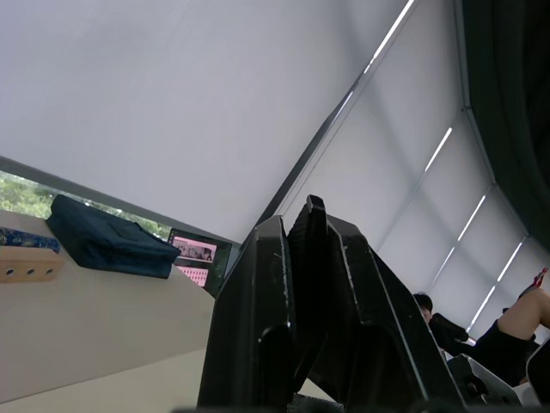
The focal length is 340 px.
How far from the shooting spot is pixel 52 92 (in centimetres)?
64.4

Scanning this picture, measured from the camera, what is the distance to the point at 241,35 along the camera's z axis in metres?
0.939

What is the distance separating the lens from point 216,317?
0.065 metres

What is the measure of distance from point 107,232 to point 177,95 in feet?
1.497

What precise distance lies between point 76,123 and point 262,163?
0.640 m

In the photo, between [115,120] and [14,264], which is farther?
[115,120]

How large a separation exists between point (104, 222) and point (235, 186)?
0.610 metres

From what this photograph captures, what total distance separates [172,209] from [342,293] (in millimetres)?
1015

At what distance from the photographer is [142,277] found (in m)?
0.640

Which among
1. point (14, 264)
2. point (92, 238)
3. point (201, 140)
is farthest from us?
point (201, 140)

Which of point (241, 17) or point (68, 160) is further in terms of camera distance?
point (241, 17)

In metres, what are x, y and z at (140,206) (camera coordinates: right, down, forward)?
(-0.359, 0.007, 0.922)

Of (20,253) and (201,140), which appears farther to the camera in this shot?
(201,140)

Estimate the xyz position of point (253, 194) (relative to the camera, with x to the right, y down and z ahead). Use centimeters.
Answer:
(-7.4, -3.6, 126.0)

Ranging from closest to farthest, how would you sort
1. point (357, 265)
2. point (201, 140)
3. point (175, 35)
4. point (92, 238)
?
point (357, 265), point (92, 238), point (175, 35), point (201, 140)

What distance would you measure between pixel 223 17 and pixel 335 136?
682 mm

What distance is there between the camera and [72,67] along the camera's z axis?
657mm

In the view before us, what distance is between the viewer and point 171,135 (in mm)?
917

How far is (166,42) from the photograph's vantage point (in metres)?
0.794

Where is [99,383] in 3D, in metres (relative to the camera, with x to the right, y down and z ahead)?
(-0.170, 0.175, 0.330)

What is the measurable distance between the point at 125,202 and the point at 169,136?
208mm

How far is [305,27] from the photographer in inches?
43.14

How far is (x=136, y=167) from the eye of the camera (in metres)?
0.872
